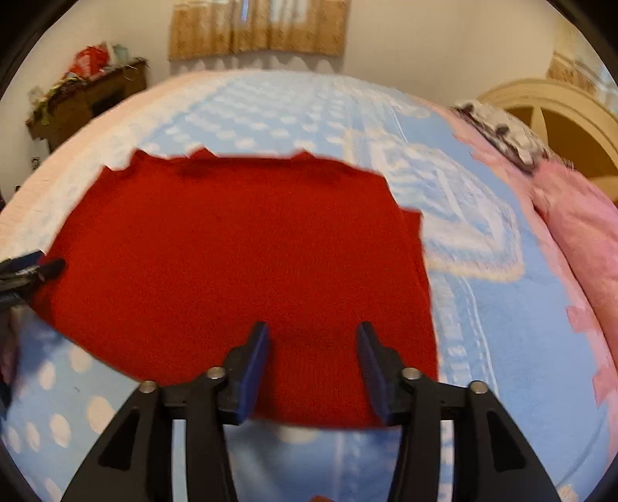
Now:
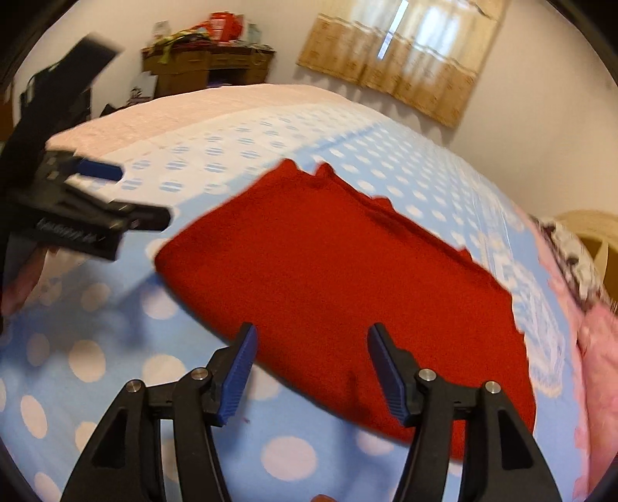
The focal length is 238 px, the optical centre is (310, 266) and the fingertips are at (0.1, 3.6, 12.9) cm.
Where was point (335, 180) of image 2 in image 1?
[145, 160]
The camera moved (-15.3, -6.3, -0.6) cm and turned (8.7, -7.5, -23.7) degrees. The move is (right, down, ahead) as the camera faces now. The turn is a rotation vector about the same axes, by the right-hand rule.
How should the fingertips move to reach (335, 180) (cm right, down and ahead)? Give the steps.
Match in image 1: (145, 160)
Lens distortion: too large to triangulate
Depth ≈ 29.8 cm
Right of the camera ≈ 3.3 cm
Down from the camera ≈ -11.3 cm
From the fingertips = (right, down, depth) − fingertips = (3.3, -11.3, 29.8) − (0.1, 3.6, 12.9) = (3.2, -14.9, 16.9) cm
Between the fingers? no
